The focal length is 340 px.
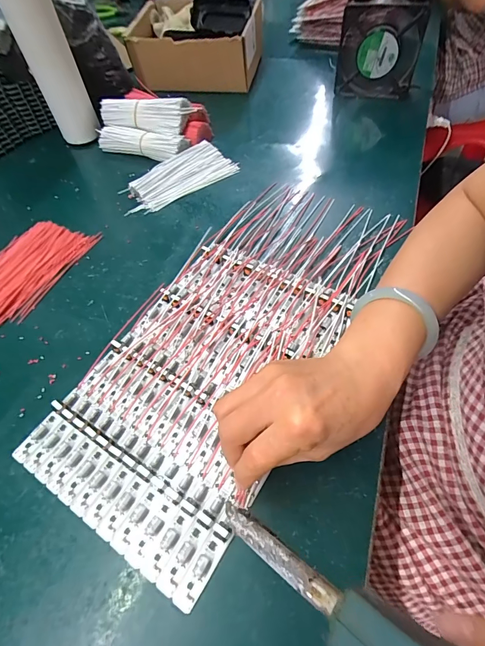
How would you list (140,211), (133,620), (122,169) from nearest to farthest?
1. (133,620)
2. (140,211)
3. (122,169)

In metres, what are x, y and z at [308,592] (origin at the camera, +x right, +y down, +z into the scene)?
(0.032, 0.131, 0.163)

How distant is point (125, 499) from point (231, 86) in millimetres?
688

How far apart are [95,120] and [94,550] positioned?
671mm

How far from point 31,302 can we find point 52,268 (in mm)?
52

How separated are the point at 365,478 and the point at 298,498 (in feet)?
0.179

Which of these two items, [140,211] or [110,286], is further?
[140,211]

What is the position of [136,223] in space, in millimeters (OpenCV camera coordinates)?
(-142, -132, 462)

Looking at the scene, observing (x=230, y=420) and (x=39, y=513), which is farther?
(x=39, y=513)

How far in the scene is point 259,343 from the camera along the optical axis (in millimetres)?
324

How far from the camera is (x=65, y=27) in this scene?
519 millimetres

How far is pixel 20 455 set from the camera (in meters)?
0.288

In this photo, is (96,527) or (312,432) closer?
(312,432)

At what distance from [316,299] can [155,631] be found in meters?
0.293

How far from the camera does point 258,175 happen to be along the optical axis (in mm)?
505

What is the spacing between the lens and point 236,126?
0.579 m

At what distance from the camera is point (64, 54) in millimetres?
544

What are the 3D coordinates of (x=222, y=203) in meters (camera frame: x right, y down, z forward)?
(-0.028, -0.163, 0.480)

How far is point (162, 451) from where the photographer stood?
0.928 ft

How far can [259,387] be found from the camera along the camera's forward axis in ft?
0.756

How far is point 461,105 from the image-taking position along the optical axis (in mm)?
955

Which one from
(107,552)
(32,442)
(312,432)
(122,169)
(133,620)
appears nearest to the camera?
(312,432)

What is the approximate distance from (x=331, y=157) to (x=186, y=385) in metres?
0.410
